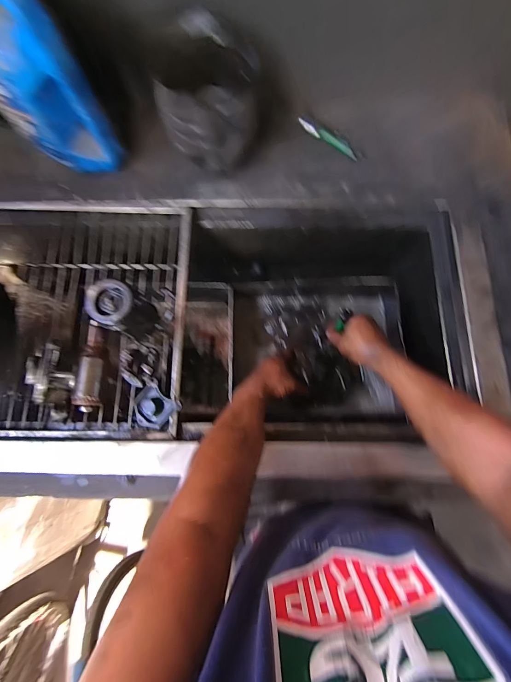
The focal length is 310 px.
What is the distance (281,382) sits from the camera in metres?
0.548

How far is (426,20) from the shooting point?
50.8 centimetres

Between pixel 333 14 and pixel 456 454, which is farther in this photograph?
pixel 333 14

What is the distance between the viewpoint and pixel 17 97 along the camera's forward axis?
457 millimetres

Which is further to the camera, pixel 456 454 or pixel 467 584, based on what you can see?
pixel 456 454

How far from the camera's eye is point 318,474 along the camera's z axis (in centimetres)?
48.1

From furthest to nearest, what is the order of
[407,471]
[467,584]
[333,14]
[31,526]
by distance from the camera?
[31,526], [333,14], [407,471], [467,584]

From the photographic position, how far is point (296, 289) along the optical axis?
2.388 ft

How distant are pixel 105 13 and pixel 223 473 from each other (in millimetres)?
702

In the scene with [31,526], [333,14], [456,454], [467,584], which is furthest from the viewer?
[31,526]

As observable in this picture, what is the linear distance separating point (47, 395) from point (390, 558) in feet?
1.631

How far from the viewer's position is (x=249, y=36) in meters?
0.506

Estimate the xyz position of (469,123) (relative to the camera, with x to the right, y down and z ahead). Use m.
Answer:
(0.395, -0.400, 0.571)

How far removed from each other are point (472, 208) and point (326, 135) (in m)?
0.308

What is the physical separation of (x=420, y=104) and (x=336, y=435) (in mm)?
617

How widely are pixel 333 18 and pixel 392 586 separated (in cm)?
79.1

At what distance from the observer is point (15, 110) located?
49.1 centimetres

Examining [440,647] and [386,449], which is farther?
[386,449]

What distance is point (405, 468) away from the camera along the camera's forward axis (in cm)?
46.9

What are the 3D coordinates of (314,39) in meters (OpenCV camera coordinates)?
(0.101, -0.516, 0.532)

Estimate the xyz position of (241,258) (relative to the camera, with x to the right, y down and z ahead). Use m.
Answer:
(-0.034, -0.198, 0.744)

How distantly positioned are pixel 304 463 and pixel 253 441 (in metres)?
0.098

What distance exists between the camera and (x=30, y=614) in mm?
929
